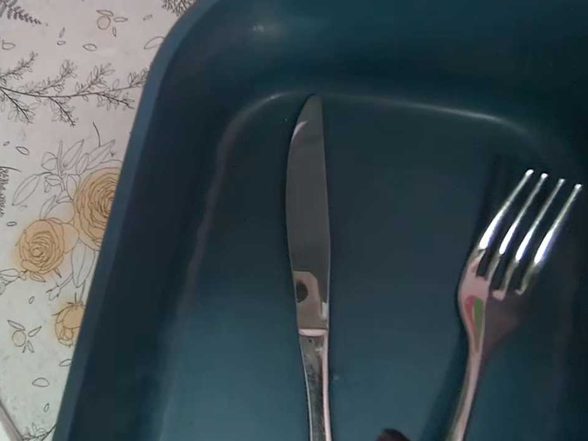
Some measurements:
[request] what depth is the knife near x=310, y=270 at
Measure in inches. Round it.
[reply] 7 inches
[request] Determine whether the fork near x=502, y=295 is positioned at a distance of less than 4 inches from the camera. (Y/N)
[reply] N
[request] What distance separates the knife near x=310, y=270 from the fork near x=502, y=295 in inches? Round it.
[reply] 3 inches
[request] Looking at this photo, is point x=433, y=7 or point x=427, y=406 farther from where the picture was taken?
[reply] point x=427, y=406
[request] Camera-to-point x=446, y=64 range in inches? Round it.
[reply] 7 inches
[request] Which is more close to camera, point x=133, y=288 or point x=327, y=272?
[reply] point x=133, y=288
